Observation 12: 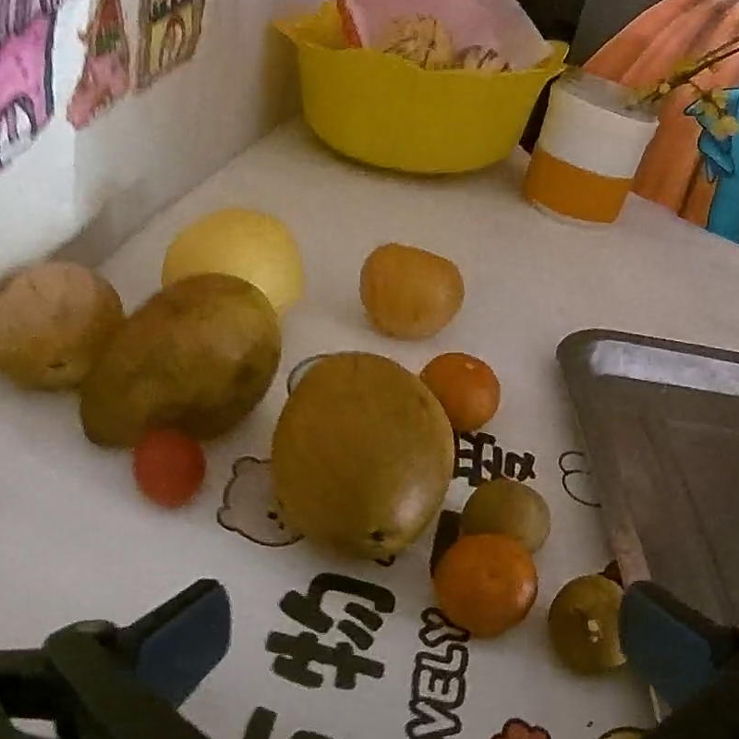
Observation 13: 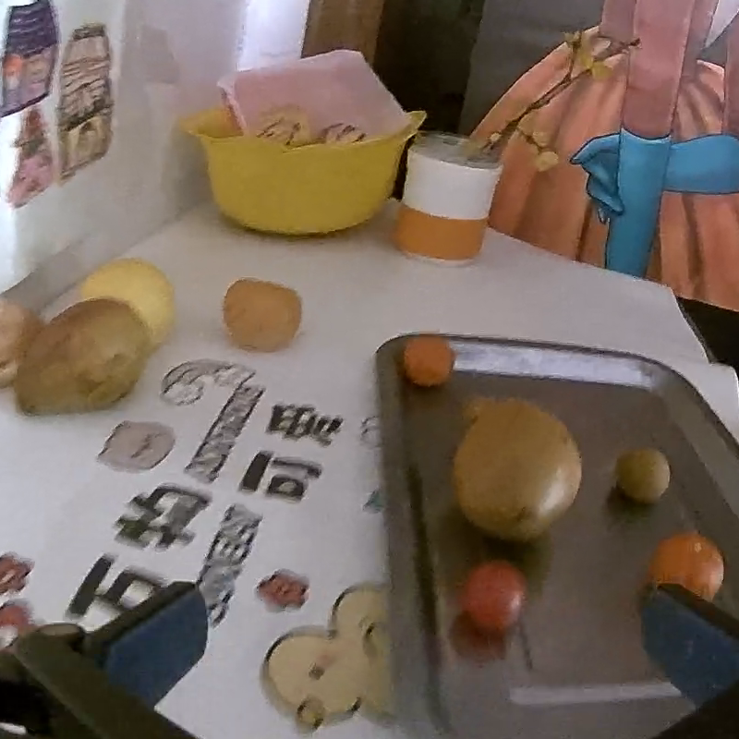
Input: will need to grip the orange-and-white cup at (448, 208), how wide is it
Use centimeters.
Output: The orange-and-white cup at (448, 208) measures 7.5 cm across.
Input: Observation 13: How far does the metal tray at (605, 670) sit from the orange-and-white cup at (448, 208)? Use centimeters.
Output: The distance of the orange-and-white cup at (448, 208) from the metal tray at (605, 670) is about 42.5 cm.
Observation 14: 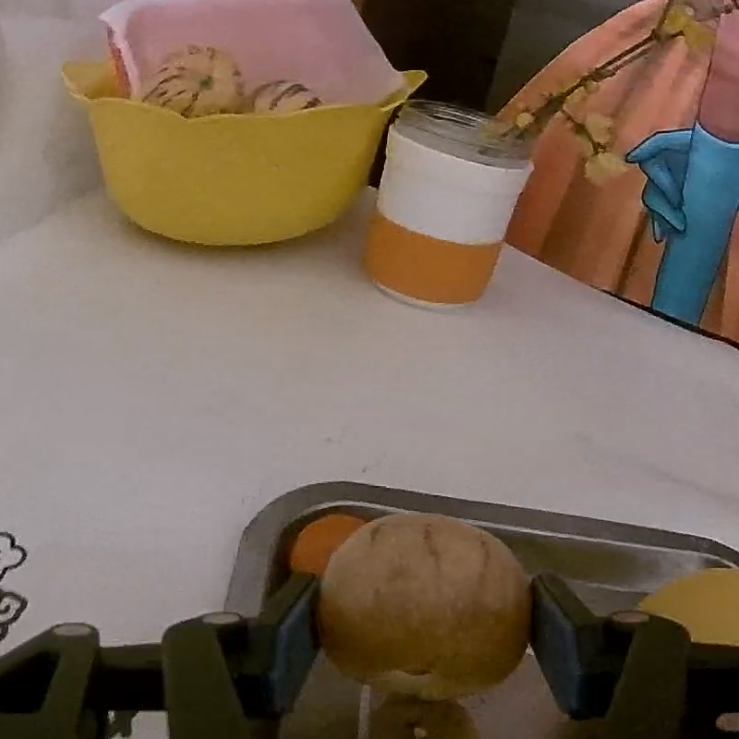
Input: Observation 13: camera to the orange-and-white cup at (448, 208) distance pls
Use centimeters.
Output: Measured from the camera, the orange-and-white cup at (448, 208) is 56.1 cm away.
